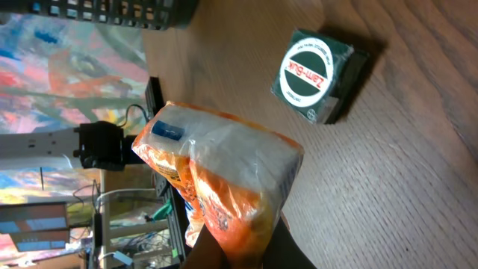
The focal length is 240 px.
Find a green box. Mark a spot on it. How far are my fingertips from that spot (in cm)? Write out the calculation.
Where the fingertips would meet: at (236, 222), depth ≈ 9.5 cm
Green box: at (323, 62), depth ≈ 18.7 cm
Ahead = object depth - fingertip depth = 18.7 - 9.5 = 9.2 cm
Right of the fingertips ≈ 6.7 cm
Down from the fingertips ≈ -9.0 cm
Total distance = √(ahead² + right² + down²) = √(9.2² + 6.7² + (-9.0)²) = 14.5 cm
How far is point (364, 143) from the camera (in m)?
0.184
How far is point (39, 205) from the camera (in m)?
1.399
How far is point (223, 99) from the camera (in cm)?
35.6
